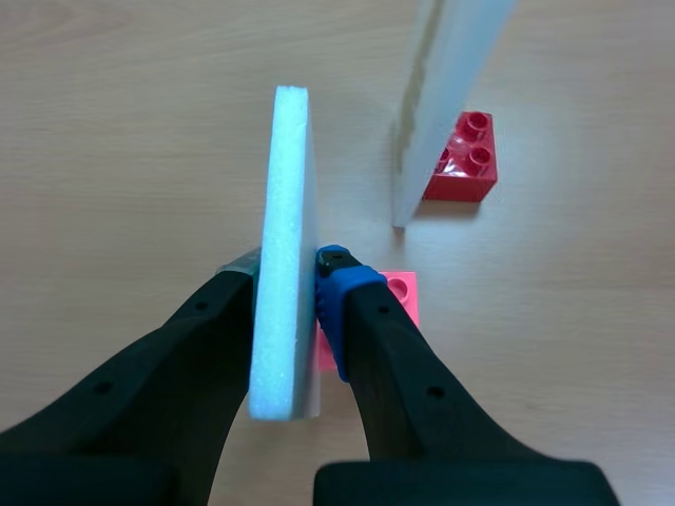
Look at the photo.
(1) Looking at this photo, what's the depth of the point at [304, 289] in millimetres?
Solution: 90mm
(2) Say whether the white foam card located at [284, 158] is located less than 190mm from the camera that shot this. Write 1 for yes and 0 for no. If it isn't there, say "None".
Solution: 1
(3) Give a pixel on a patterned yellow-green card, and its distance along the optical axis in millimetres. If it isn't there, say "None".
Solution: None
